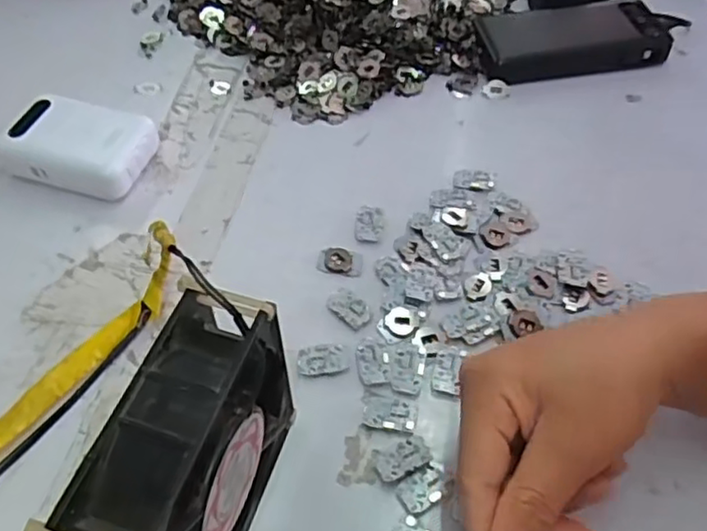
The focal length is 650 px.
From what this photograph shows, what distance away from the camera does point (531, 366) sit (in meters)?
0.286

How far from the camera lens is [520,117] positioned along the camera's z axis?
0.516 meters

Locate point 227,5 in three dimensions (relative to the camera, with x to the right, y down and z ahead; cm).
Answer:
(-11.9, -24.6, 59.3)

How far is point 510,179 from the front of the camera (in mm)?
471

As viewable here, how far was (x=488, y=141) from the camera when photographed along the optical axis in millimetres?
501

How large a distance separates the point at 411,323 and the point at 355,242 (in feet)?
0.239

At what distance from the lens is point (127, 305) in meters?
0.420

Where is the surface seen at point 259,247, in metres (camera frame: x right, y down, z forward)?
(-0.065, -0.013, 0.442)

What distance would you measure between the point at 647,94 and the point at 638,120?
34 mm

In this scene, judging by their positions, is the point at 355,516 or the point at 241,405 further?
the point at 355,516

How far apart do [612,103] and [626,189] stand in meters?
0.093

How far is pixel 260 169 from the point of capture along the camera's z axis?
0.486m

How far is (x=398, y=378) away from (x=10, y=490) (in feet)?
0.714

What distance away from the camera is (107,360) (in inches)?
15.34

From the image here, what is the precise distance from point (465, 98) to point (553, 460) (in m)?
0.343

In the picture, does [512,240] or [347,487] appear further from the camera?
[512,240]

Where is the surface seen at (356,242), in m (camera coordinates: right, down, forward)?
(0.002, -0.017, 0.442)

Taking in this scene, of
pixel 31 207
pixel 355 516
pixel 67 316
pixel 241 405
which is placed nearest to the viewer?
pixel 241 405

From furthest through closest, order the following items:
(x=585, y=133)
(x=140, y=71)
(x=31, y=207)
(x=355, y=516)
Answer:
(x=140, y=71) > (x=585, y=133) > (x=31, y=207) > (x=355, y=516)

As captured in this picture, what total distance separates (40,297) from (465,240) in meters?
0.284

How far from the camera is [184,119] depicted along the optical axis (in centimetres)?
52.6

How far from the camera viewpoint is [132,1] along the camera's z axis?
24.98 inches

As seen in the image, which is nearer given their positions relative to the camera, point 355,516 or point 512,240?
point 355,516
